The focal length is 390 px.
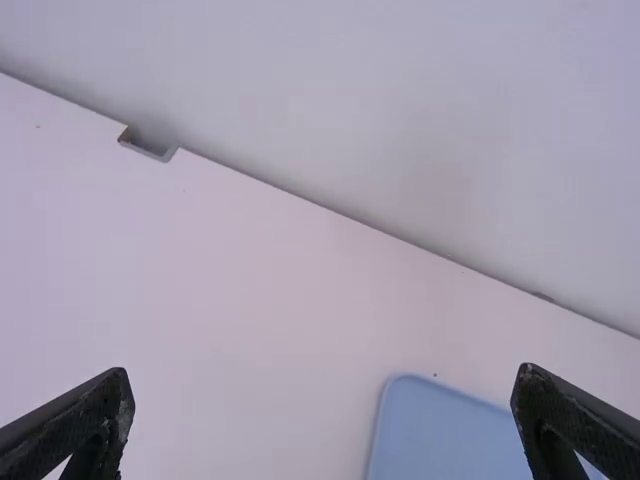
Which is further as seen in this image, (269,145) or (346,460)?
(269,145)

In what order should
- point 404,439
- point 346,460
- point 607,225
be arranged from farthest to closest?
point 607,225
point 404,439
point 346,460

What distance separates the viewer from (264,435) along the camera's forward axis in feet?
1.168

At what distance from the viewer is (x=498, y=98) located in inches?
14.14

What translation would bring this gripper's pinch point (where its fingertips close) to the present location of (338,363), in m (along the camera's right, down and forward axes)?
(0.017, 0.090, 0.316)

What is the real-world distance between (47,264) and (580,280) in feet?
2.079

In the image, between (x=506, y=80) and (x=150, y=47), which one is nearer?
(x=506, y=80)

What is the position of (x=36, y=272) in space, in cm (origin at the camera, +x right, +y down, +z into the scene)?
(-26.7, 2.6, 36.4)

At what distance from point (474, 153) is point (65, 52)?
470 mm

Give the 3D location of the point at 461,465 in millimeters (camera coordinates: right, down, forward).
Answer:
(142, 224, 394)

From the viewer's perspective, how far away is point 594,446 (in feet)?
0.221

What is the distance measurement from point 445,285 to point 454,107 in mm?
229

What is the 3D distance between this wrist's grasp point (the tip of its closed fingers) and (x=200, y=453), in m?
0.298

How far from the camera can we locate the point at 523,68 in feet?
1.095

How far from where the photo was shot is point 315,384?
0.393m

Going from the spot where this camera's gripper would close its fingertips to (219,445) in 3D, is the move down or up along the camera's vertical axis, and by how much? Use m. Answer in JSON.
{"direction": "down", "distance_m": 0.141}

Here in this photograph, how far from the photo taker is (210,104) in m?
0.448

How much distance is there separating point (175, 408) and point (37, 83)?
440mm

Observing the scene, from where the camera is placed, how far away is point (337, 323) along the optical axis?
0.434 m

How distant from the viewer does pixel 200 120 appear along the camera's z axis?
471 mm

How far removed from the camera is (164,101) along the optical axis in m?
0.462

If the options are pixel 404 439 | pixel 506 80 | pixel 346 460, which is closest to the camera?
pixel 506 80

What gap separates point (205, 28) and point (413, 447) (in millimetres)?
459

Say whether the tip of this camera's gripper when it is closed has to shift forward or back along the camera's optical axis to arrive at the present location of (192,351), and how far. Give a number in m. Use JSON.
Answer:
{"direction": "forward", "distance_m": 0.278}

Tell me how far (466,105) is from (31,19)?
1.529ft

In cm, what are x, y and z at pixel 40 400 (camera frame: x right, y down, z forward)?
(-23.0, 12.8, 31.8)

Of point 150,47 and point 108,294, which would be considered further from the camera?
point 150,47
